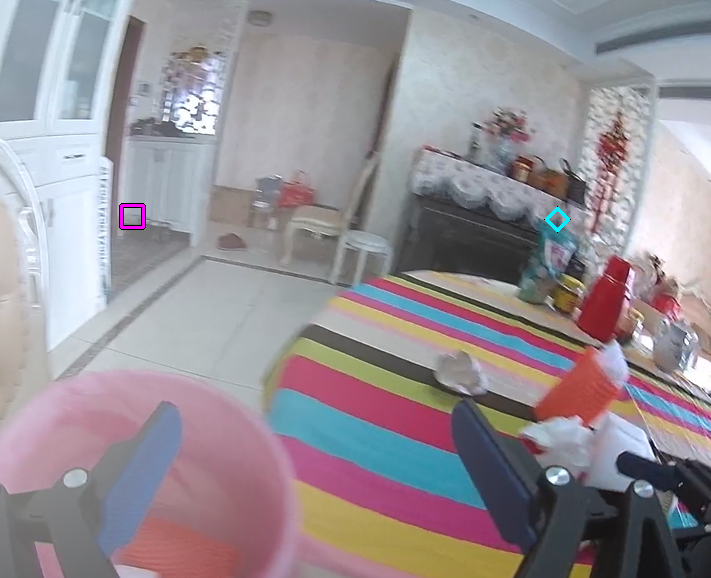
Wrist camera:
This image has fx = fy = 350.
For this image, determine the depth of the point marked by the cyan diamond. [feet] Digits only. 8.2
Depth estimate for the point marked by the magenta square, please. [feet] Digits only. 9.2
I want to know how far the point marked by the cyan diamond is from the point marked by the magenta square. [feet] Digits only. 12.5
